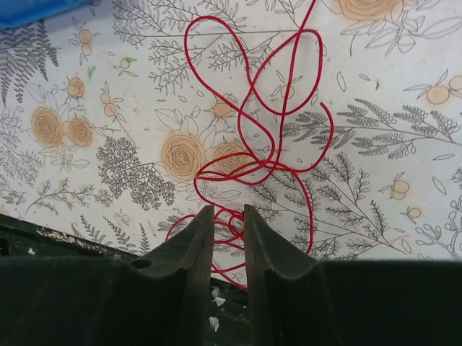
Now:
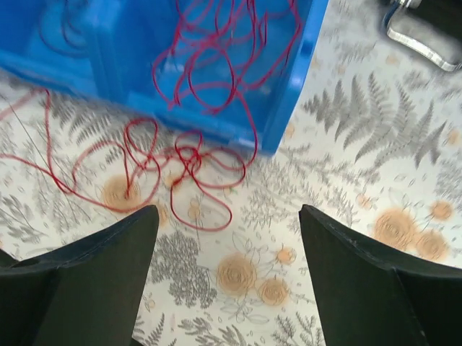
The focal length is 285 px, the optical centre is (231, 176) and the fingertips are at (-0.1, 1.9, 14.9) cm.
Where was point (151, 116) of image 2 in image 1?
out of view
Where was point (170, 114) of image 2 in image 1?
out of view
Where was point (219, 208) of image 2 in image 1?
[129, 89]
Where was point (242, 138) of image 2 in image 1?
out of view
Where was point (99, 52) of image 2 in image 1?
out of view
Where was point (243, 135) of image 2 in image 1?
out of view
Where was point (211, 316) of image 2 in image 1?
[181, 209]
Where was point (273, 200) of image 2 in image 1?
[177, 43]
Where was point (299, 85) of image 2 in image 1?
out of view
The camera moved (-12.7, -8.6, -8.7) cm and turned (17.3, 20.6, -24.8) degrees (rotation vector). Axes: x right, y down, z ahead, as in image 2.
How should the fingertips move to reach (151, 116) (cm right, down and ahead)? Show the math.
Same point in image 1: out of view, so can't triangulate
Depth ≈ 25.8 cm
Right of the camera = (x − centre x) × depth ÷ focal length = (151 − 231) × 25.8 ÷ 285 = -7.2 cm
Down from the camera = (y − centre y) × depth ÷ focal length = (116 − 176) × 25.8 ÷ 285 = -5.4 cm
From the fingertips = (right, down, depth) − fingertips = (-7.2, -5.4, 25.8) − (-0.1, 1.9, 14.9) = (-7.1, -7.3, 10.9) cm
Between the fingers? no
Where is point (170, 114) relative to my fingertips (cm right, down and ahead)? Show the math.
Same point in image 1: out of view, so can't triangulate
Depth ≈ 25.1 cm
Right of the camera = (x − centre x) × depth ÷ focal length = (170 − 231) × 25.1 ÷ 285 = -5.4 cm
Down from the camera = (y − centre y) × depth ÷ focal length = (114 − 176) × 25.1 ÷ 285 = -5.5 cm
From the fingertips = (right, down, depth) − fingertips = (-5.4, -5.5, 25.1) − (-0.1, 1.9, 14.9) = (-5.3, -7.4, 10.2) cm
Between the fingers? no
